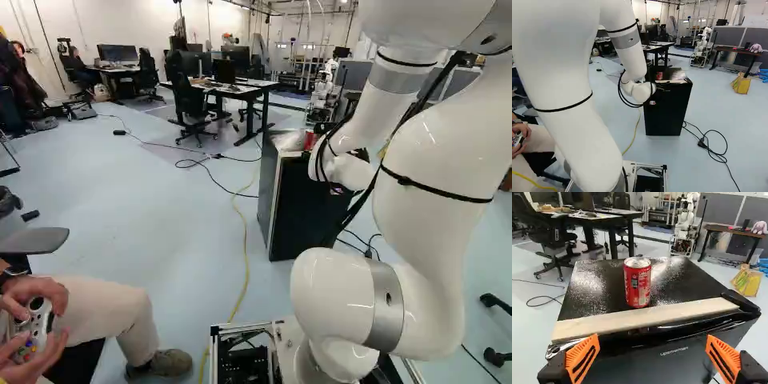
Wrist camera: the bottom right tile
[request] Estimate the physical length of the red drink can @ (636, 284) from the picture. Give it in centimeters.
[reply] 11.6 cm
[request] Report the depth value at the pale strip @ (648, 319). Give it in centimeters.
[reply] 30.1 cm
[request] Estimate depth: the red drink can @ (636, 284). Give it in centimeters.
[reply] 29.5 cm
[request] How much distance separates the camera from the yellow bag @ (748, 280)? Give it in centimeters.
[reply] 186.8 cm
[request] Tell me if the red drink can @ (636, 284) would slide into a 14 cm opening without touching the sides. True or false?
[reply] true
